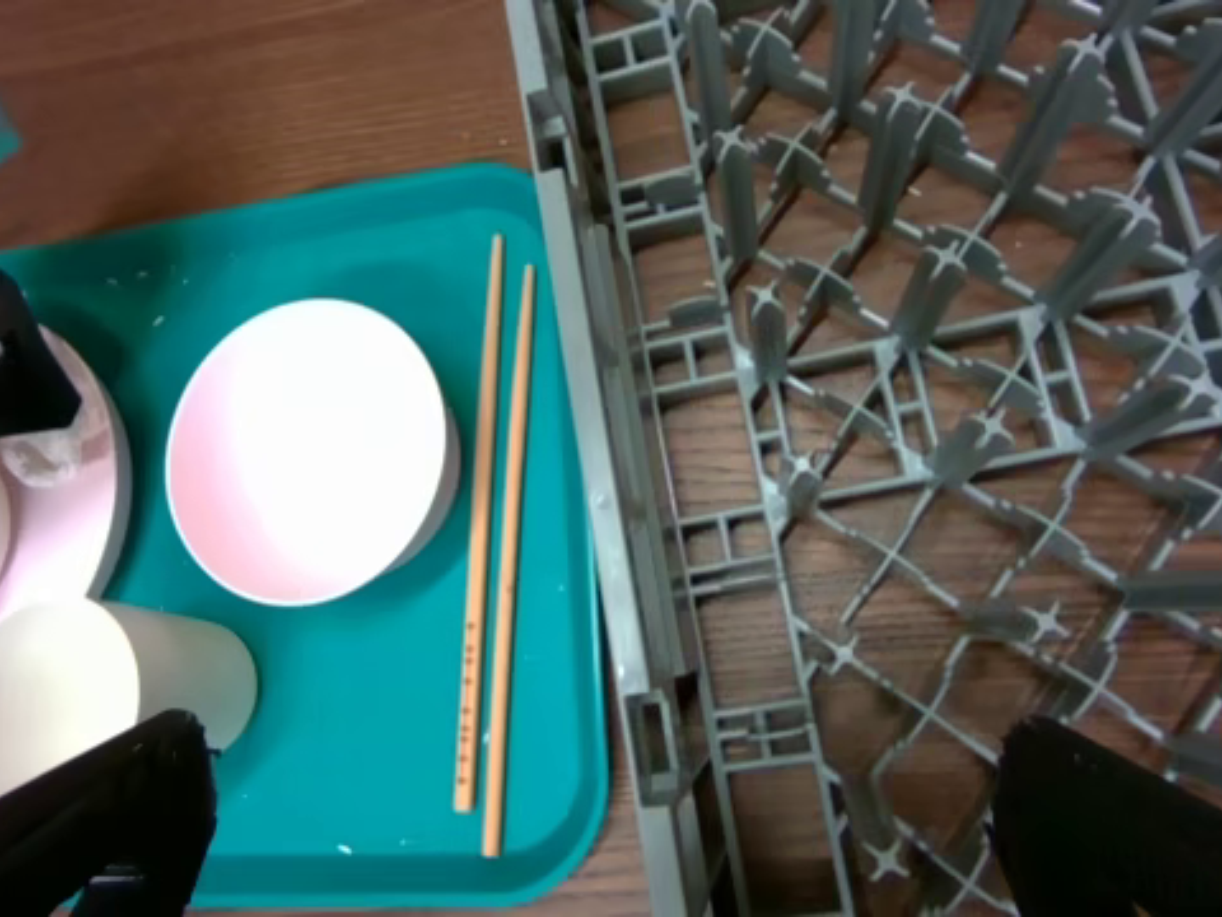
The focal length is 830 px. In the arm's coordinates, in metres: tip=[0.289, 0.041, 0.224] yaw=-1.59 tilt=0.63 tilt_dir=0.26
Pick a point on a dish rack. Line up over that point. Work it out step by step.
Dish rack: at (983, 250)
Where the gripper would land: (719, 648)
Offset right in the image ≈ 0.097 m
Offset up in the image ≈ 0.142 m
Image right, in the arm's axes = (cos(yaw), sin(yaw)) = (cos(-1.59), sin(-1.59)) = (-0.019, -1.000)
Image up, in the arm's axes = (-sin(yaw), cos(yaw)) = (1.000, -0.019)
Move = offset right · image right + offset up · image up = 0.097 · (-0.019, -1.000) + 0.142 · (1.000, -0.019) = (0.140, -0.100) m
Target = tip + move = (0.289, 0.041) + (0.140, -0.100) = (0.429, -0.059) m
Distance to move = √(0.140² + (-0.100)²) = 0.172 m
Already lined up (within 0.02 m)? 0.172 ≥ 0.02, so no
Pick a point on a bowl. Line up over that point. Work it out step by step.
Bowl: at (311, 441)
Where the gripper would land: (719, 648)
Offset right in the image ≈ -0.175 m
Offset up in the image ≈ 0.084 m
Image right, in the arm's axes = (cos(yaw), sin(yaw)) = (cos(-1.59), sin(-1.59)) = (-0.019, -1.000)
Image up, in the arm's axes = (-sin(yaw), cos(yaw)) = (1.000, -0.019)
Move = offset right · image right + offset up · image up = -0.175 · (-0.019, -1.000) + 0.084 · (1.000, -0.019) = (0.087, 0.173) m
Target = tip + move = (0.289, 0.041) + (0.087, 0.173) = (0.376, 0.214) m
Distance to move = √(0.087² + 0.173²) = 0.194 m
Already lined up (within 0.02 m)? 0.194 ≥ 0.02, so no
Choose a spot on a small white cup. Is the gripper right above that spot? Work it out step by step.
Small white cup: at (80, 666)
Where the gripper would land: (719, 648)
Offset right in the image ≈ -0.215 m
Offset up in the image ≈ -0.007 m
Image right, in the arm's axes = (cos(yaw), sin(yaw)) = (cos(-1.59), sin(-1.59)) = (-0.019, -1.000)
Image up, in the arm's axes = (-sin(yaw), cos(yaw)) = (1.000, -0.019)
Move = offset right · image right + offset up · image up = -0.215 · (-0.019, -1.000) + (-0.007) · (1.000, -0.019) = (-0.003, 0.215) m
Target = tip + move = (0.289, 0.041) + (-0.003, 0.215) = (0.286, 0.256) m
Distance to move = √((-0.003)² + 0.215²) = 0.215 m
Lined up (within 0.02 m)? 0.215 ≥ 0.02, so no
